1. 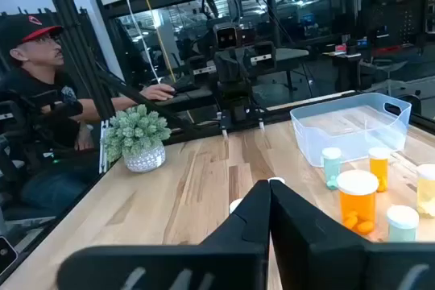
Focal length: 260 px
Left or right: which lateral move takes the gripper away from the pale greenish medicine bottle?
left

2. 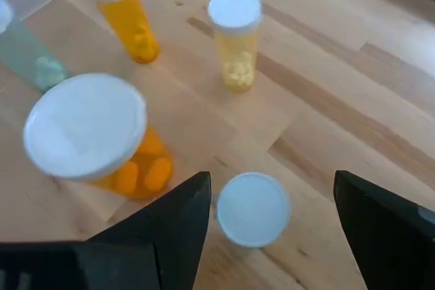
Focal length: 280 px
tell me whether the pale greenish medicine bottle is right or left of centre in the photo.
left

